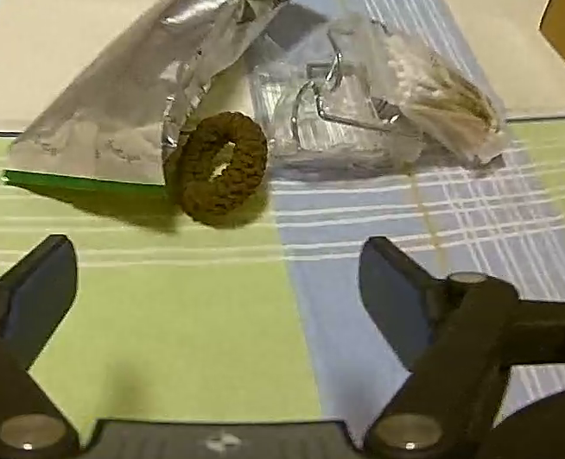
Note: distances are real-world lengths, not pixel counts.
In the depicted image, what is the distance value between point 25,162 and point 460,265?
0.648 feet

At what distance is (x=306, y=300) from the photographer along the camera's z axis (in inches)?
10.38

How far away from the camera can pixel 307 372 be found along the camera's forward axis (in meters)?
0.24

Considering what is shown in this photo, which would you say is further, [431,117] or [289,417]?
[431,117]

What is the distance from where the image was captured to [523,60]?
38.7 cm

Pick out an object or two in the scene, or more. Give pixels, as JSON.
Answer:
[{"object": "brown hair tie", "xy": [225, 162]}]

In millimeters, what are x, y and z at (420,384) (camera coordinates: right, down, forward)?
(17, 19, 77)

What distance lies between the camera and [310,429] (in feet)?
0.22

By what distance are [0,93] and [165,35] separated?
0.327ft

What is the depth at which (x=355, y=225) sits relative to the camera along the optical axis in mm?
290

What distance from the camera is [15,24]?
32.9 centimetres

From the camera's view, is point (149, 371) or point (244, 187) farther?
point (244, 187)

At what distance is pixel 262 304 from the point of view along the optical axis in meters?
0.26

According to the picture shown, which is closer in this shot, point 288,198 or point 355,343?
point 355,343

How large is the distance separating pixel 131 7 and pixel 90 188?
153mm

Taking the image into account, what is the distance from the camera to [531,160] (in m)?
0.33

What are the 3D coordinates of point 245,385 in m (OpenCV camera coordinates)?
(-0.013, 0.059, 0.237)

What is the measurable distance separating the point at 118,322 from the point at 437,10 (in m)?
0.29
